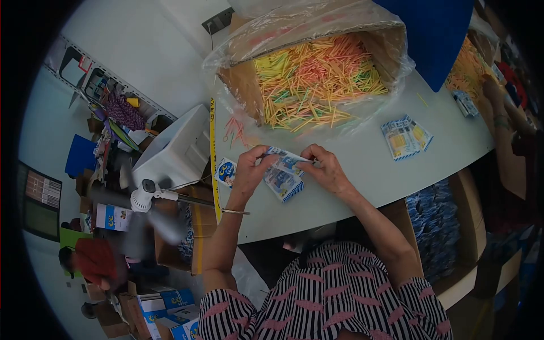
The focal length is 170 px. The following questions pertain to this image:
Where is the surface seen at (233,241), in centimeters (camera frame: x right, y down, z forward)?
(-11.0, 13.9, 34.8)

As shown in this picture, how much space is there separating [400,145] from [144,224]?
0.89 meters

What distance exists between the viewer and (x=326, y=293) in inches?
9.87

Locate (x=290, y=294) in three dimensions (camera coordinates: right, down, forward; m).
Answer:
(0.012, 0.210, 0.260)

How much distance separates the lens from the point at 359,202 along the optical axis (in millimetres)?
306

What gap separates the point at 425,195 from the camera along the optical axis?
49.5 cm

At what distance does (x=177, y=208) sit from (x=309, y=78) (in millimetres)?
1204

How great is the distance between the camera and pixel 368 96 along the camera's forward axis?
407 mm

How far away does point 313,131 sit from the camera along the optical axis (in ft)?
1.45

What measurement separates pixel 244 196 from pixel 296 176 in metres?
0.14

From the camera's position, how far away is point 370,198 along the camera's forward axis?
1.349ft

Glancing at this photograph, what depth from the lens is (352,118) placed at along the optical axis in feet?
1.38

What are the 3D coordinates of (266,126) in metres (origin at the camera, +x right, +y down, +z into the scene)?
(-0.050, -0.147, 0.489)

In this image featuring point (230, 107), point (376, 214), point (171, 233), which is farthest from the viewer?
point (171, 233)

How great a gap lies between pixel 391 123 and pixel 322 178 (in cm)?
25.8

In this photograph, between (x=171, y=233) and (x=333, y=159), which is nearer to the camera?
(x=333, y=159)

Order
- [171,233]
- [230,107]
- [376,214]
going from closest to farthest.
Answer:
[376,214], [230,107], [171,233]

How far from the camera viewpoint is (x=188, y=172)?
2.271ft

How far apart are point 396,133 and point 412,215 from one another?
0.33 meters

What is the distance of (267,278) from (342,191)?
1.498 ft

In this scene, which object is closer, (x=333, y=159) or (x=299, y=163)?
(x=333, y=159)

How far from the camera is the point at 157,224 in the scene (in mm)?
515
